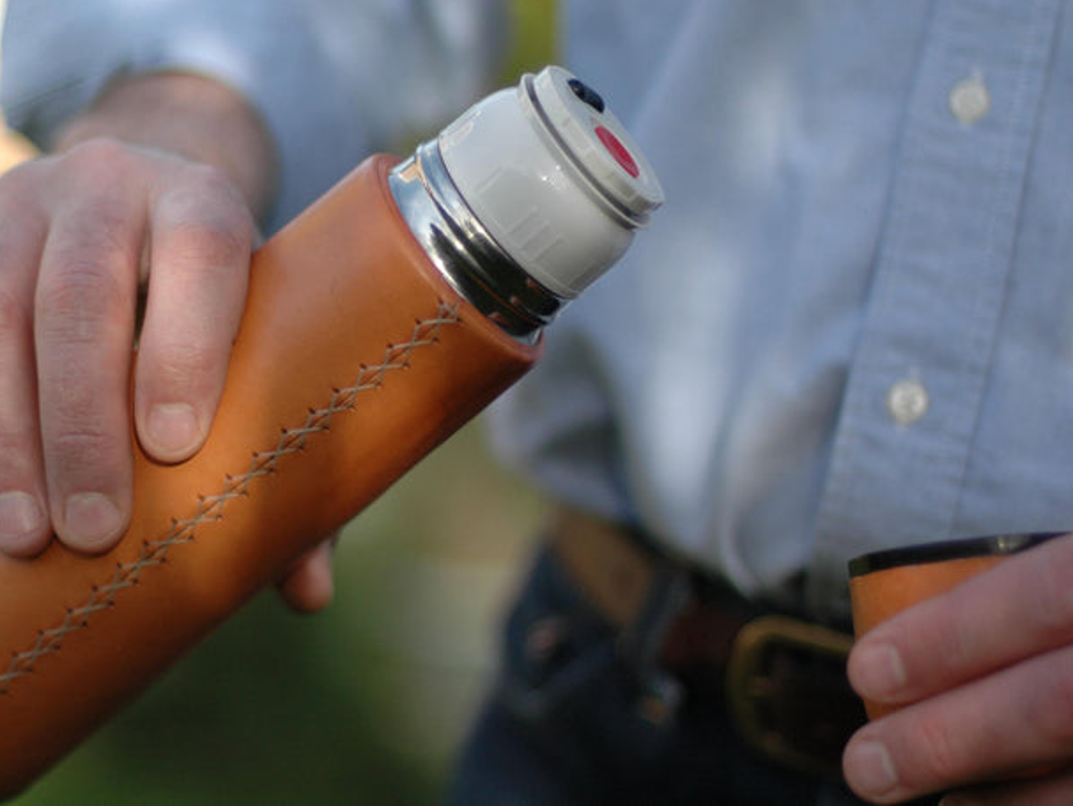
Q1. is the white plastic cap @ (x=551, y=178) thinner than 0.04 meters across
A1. no

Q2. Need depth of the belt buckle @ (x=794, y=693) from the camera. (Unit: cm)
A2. 55.7 centimeters

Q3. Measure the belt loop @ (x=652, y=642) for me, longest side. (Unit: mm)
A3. 55 millimeters

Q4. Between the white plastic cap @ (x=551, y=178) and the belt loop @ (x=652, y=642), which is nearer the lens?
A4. the white plastic cap

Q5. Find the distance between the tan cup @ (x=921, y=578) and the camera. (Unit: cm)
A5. 44.8 centimeters

